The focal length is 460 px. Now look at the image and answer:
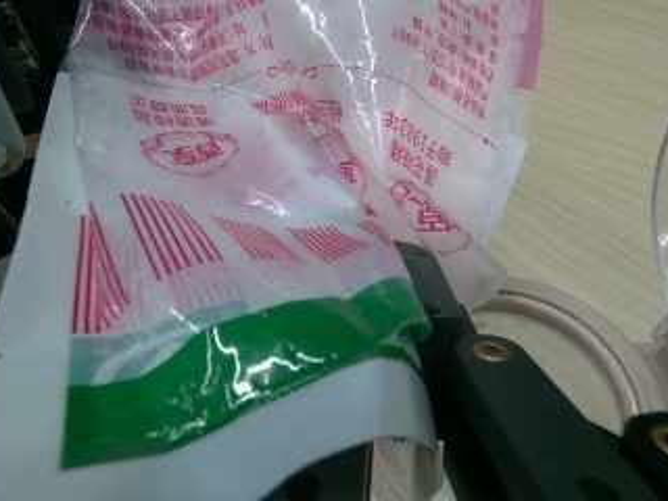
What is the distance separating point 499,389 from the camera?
63 mm

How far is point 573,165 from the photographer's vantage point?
0.939ft

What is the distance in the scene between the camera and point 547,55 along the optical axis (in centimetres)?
36.6

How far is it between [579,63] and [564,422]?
377 mm

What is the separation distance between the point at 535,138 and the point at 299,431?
0.305m

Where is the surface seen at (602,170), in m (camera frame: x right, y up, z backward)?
(0.168, 0.051, -0.278)

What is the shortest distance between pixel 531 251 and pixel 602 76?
17.9 centimetres

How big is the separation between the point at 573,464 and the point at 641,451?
1.3cm

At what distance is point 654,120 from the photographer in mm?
294

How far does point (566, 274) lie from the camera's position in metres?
0.240

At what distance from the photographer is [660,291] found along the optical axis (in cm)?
22.2

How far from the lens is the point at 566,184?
278mm

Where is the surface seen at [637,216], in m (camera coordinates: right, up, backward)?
(0.173, 0.020, -0.251)

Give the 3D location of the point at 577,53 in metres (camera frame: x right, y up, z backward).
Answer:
(0.197, 0.160, -0.358)

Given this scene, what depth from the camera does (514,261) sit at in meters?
0.253

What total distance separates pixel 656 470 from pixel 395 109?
122 millimetres

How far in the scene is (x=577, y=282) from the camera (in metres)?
0.236
